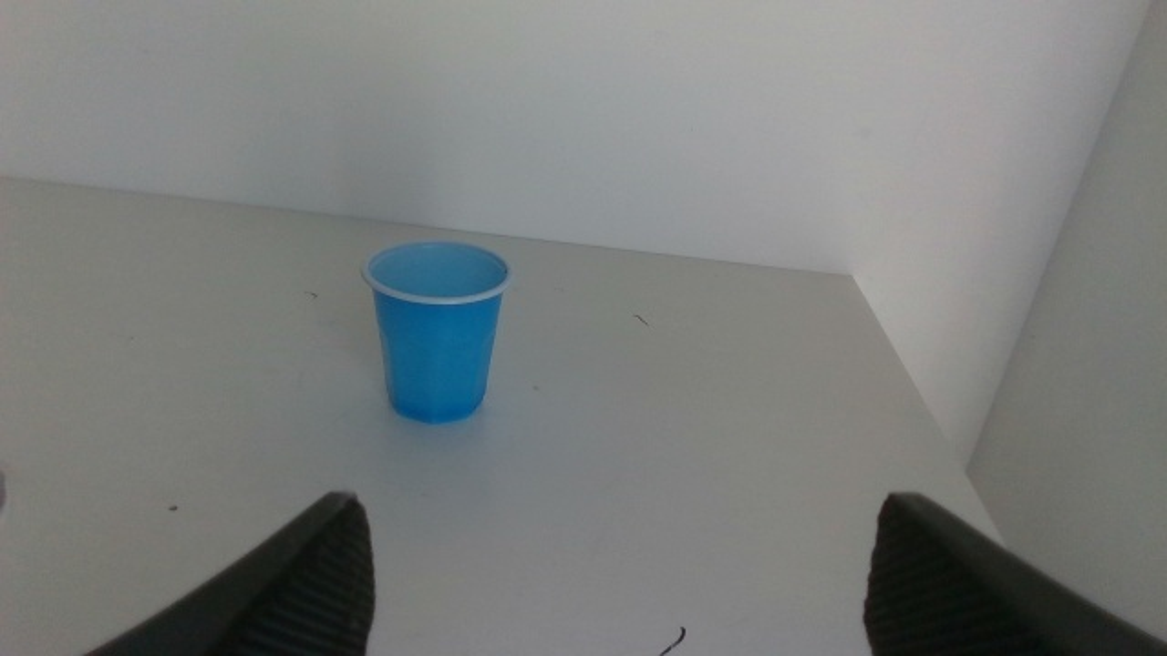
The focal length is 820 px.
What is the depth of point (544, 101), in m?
0.59
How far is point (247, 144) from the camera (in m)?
0.63
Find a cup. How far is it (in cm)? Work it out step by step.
Position in the image: (440, 281)
Edge pixels: (436, 243), (436, 421)
Apparent size = 421 − 243 = 178 px
Real size ≈ 9.2 cm
Depth = focal length × real size ÷ apparent size = 820 × 9.2 ÷ 178 = 42.4 cm
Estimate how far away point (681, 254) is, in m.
0.64
